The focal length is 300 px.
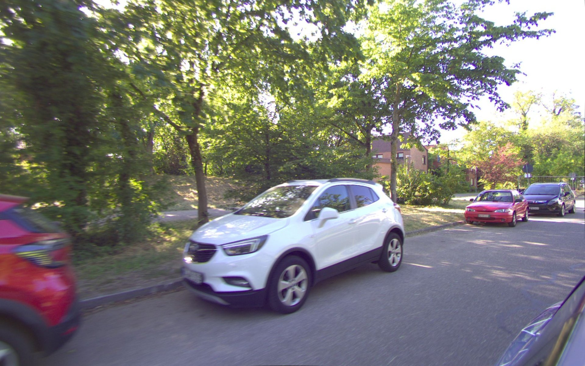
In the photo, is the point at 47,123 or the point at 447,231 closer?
the point at 47,123

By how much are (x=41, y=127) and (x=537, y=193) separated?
19605 mm

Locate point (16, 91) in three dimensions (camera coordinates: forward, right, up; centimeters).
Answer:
(502, -451, 140)

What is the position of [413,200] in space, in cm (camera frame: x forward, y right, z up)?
(1942, 803, -131)

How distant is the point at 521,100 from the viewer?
136 feet

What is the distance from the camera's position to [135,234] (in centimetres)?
669

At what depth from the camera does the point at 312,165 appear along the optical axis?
11.1m

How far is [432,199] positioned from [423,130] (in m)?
4.44

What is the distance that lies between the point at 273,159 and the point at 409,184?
11.4 m

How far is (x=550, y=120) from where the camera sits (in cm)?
3498

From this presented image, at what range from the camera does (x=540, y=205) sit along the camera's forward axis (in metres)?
14.8

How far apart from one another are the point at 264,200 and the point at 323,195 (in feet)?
3.20

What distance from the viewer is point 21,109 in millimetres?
4992

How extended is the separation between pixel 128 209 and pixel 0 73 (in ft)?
10.1

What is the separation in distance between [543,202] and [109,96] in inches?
740

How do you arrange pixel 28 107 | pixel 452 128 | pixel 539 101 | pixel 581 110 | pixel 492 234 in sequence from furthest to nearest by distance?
1. pixel 539 101
2. pixel 581 110
3. pixel 452 128
4. pixel 492 234
5. pixel 28 107

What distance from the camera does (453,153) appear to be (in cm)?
2538

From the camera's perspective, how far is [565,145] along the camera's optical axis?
39382 millimetres

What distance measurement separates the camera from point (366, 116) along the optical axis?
17276mm

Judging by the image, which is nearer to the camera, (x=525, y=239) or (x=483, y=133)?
(x=525, y=239)

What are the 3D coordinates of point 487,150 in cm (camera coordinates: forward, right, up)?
(3687, 2427, 338)

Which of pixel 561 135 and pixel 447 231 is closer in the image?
pixel 447 231

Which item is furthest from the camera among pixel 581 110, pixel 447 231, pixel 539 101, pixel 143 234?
pixel 539 101
